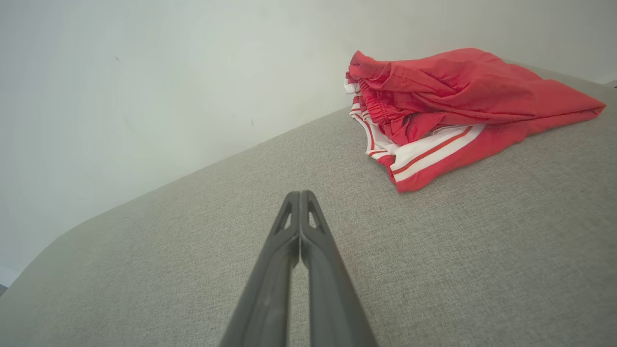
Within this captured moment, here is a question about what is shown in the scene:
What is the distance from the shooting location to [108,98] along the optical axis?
533 millimetres

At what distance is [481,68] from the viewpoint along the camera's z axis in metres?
0.198

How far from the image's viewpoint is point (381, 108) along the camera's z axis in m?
0.233

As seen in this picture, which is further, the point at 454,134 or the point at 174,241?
the point at 174,241

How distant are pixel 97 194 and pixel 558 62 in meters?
1.280

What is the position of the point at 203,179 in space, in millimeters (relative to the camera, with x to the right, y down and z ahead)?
(-184, -22, 410)

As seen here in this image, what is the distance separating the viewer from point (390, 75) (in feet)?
0.667

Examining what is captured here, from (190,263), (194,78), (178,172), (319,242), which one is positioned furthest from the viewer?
(178,172)

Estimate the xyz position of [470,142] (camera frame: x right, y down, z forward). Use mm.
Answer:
(143, -44, 207)

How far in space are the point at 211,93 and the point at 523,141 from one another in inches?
22.37

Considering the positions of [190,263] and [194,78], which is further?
[194,78]

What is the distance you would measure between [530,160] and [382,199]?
4.98 inches

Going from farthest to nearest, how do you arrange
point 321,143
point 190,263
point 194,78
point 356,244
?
point 194,78 → point 321,143 → point 190,263 → point 356,244

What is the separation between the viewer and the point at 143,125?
1.881 feet

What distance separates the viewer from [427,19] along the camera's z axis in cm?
48.5

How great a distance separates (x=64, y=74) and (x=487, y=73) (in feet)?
2.539

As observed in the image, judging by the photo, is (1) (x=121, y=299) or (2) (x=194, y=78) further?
(2) (x=194, y=78)

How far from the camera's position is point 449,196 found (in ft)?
0.646

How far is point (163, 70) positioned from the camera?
508 millimetres

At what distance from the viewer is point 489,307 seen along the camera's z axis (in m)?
0.136

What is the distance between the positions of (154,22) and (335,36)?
0.368 m

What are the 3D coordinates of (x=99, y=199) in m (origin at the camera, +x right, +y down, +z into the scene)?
(-0.624, 0.021, 0.685)

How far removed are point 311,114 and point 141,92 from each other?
39.4 cm
